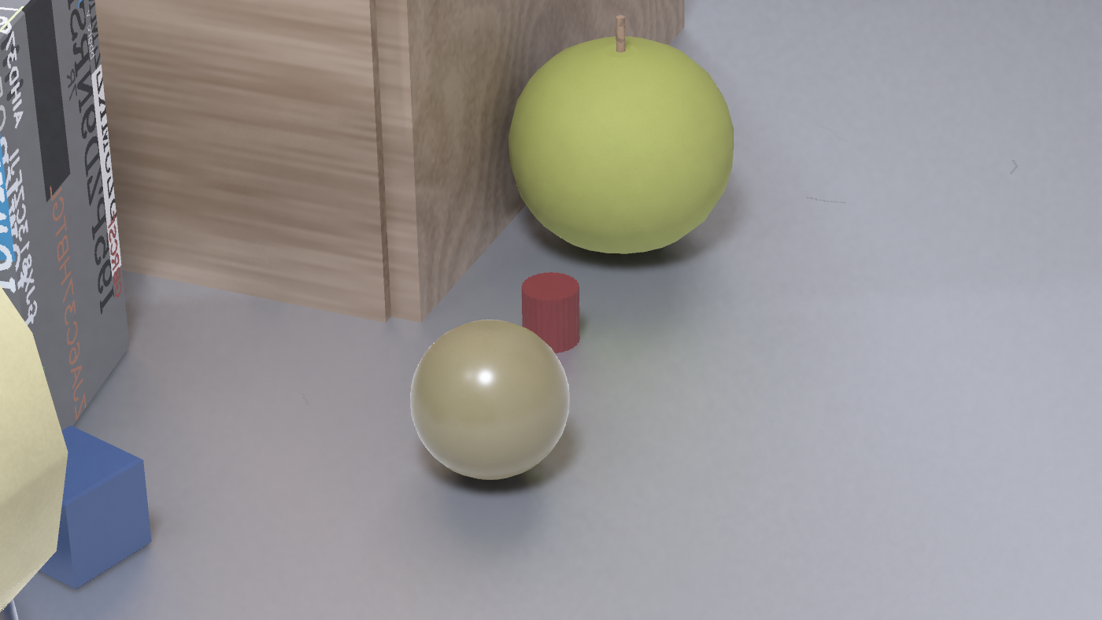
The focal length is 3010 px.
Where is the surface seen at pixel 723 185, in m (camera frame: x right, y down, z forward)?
(0.048, -0.035, 0.842)

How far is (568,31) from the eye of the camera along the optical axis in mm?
887

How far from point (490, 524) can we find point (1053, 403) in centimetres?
15.4

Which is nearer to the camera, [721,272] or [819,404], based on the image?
[819,404]

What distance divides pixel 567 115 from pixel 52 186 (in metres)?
0.150

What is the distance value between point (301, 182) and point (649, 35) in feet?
0.600

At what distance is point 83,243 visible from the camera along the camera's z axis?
77.2 centimetres

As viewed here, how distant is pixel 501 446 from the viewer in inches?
28.84

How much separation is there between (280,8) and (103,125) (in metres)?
0.056

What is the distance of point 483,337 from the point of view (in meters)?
0.737

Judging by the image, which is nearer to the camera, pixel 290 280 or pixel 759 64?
pixel 290 280

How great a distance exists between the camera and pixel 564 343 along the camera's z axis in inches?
31.75

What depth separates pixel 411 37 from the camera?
78.1cm

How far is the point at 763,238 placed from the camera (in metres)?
0.861

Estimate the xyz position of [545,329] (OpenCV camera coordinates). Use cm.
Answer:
(-0.2, 0.5, 80.3)

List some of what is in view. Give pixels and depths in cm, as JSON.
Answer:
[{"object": "ball", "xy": [489, 400], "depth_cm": 72.9}]

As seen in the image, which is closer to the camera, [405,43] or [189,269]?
[405,43]

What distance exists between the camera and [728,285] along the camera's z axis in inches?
32.97
